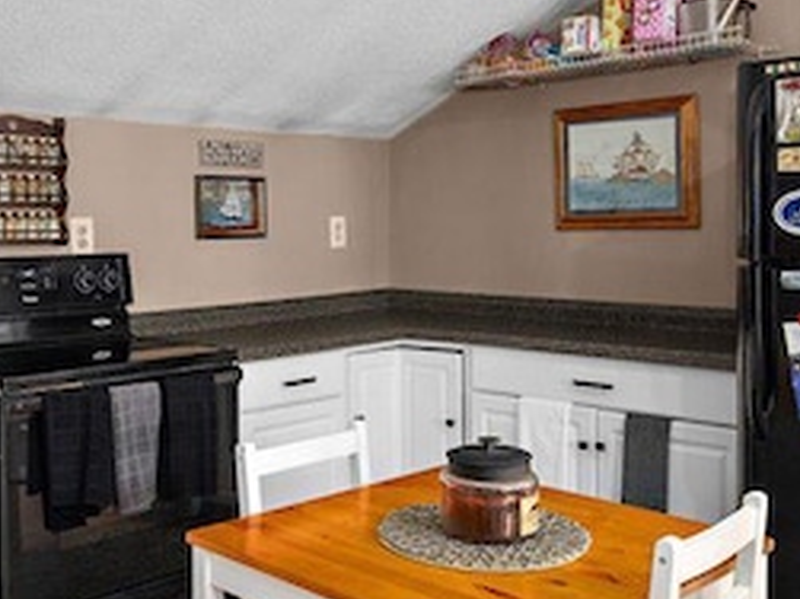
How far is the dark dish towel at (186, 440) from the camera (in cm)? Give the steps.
Endpoints: (188, 375), (188, 506)
Actual span ≈ 36.4 cm
Span in pixels = 506 - 375 = 131 px
Focal length ≈ 1030 px
Distance = focal length · actual span / span in pixels = 1030 · 36.4 / 131 = 286.2 cm
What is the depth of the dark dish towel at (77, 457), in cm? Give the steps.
Endpoints: (74, 388), (80, 527)
Actual span ≈ 35.3 cm
Span in pixels = √((80 - 74)² + (527 - 388)²) = 139 px
Distance = focal length · actual span / span in pixels = 1030 · 35.3 / 139 = 261.6 cm
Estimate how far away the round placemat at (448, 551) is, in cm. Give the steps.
Endpoints: (377, 535), (590, 545)
Actual span ≈ 35.7 cm
Span in pixels = √((590 - 377)² + (545 - 535)²) = 213 px
Distance = focal length · actual span / span in pixels = 1030 · 35.7 / 213 = 172.6 cm
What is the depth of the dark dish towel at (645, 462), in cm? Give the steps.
Endpoints: (647, 413), (643, 507)
Actual span ≈ 27.0 cm
Span in pixels = √((647 - 643)² + (507 - 413)²) = 94 px
Distance = focal length · actual span / span in pixels = 1030 · 27.0 / 94 = 295.9 cm
